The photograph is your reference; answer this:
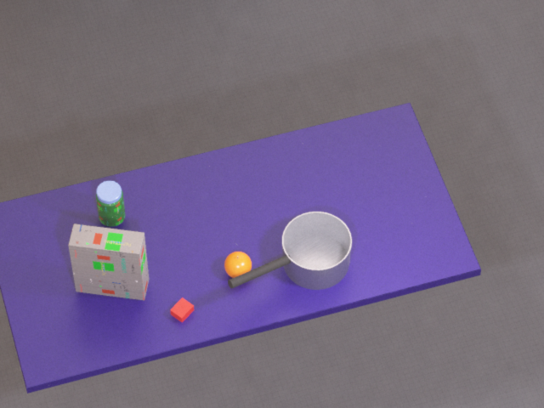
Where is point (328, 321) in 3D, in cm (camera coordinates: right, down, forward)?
(16.7, 34.9, 568.8)

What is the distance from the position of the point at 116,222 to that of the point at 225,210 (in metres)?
0.278

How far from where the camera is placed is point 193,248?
477.8 centimetres

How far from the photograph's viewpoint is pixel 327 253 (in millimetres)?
4764

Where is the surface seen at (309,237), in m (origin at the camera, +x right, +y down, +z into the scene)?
(0.094, 0.084, 4.791)

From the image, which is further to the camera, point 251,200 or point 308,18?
point 308,18

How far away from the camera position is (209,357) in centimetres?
562.1

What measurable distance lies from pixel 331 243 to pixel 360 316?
954 mm

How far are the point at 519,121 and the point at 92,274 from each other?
6.418 ft

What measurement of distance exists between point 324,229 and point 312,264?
0.097 metres

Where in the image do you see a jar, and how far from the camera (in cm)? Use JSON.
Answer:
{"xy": [110, 203], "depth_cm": 472.7}

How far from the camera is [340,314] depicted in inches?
224.45

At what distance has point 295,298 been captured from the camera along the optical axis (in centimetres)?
469.6

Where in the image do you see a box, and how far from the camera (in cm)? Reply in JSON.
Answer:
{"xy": [109, 262], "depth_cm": 456.9}

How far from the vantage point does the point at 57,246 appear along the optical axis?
15.686ft

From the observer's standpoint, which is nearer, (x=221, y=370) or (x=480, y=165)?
(x=221, y=370)

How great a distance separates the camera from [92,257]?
14.975 ft

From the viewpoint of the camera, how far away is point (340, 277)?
4.707 metres

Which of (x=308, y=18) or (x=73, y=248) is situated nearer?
(x=73, y=248)
